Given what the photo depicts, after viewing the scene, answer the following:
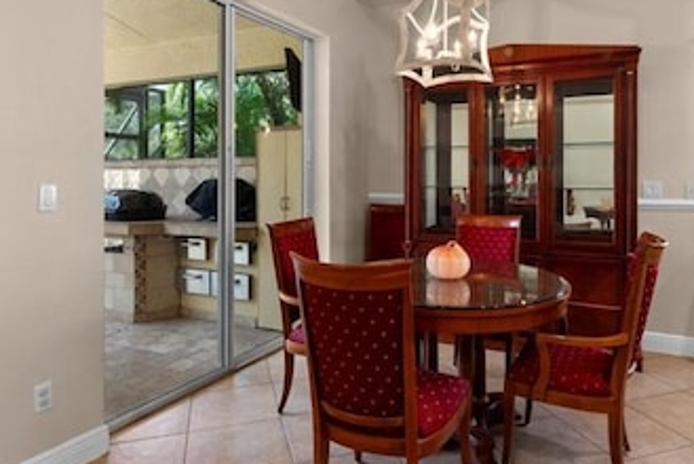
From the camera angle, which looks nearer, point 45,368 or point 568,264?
point 45,368

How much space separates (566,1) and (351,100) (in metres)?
1.87

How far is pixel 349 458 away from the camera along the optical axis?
2.61m

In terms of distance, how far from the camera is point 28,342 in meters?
2.35

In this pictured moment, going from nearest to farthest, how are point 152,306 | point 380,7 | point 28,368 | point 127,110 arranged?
point 28,368, point 127,110, point 152,306, point 380,7

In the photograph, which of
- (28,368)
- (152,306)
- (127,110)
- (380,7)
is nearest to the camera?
(28,368)

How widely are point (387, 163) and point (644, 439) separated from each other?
2919 mm

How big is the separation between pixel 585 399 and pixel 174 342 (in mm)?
2651

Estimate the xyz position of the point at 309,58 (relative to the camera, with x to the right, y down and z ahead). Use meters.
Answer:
(-0.29, -1.39, 4.19)

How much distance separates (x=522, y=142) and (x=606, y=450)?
6.74 feet

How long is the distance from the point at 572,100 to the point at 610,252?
1070mm

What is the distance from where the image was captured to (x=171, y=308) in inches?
155

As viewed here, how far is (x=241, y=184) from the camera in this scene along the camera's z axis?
3946 mm

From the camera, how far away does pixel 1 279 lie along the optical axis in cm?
221

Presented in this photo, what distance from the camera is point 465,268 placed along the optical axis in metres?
2.56

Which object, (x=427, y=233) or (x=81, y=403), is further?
(x=427, y=233)

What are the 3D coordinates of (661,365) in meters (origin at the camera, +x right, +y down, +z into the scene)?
(2.10, 0.87, 3.58)

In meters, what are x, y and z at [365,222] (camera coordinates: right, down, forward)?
(0.19, -0.11, 4.83)

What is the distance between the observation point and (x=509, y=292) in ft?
7.40

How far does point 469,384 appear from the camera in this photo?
2.23 metres

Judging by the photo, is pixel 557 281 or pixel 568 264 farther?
pixel 568 264

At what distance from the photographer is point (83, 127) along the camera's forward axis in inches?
96.9

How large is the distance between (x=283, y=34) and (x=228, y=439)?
107 inches
